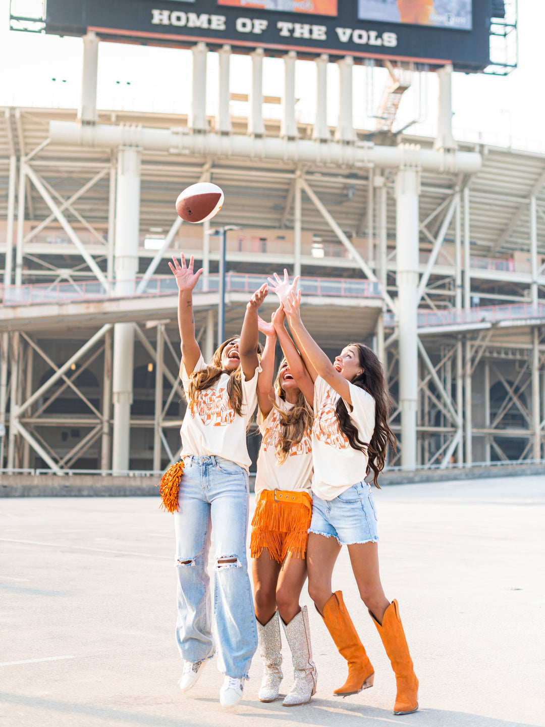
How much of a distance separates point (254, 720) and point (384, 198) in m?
36.5

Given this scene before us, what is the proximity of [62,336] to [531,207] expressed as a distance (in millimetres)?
26202

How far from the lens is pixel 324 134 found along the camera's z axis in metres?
35.0

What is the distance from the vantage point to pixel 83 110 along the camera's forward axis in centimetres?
3375

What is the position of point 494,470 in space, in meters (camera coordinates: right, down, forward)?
(8.31, 4.02, 29.48)

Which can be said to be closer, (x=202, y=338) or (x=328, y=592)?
(x=328, y=592)

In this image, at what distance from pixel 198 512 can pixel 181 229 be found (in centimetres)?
3636

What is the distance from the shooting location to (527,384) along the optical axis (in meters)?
48.5

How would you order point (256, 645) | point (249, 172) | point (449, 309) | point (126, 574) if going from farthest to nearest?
point (449, 309), point (249, 172), point (126, 574), point (256, 645)

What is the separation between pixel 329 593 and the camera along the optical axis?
13.8 feet

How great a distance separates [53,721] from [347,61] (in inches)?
1418

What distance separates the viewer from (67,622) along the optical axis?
597 centimetres

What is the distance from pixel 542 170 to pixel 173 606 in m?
40.8

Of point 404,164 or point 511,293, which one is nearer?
point 404,164

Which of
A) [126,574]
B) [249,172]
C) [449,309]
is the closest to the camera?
[126,574]

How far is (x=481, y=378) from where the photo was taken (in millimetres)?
47844

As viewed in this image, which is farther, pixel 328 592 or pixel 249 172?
pixel 249 172

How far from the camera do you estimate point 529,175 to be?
1676 inches

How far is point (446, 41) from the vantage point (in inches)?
1460

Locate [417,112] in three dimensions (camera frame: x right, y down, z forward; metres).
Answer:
(6.78, -11.73, 36.78)

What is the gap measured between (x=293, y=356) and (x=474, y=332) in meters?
38.4

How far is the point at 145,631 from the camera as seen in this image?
5738 millimetres

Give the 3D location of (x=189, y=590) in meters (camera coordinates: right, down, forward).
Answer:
(-0.46, 1.26, 4.38)
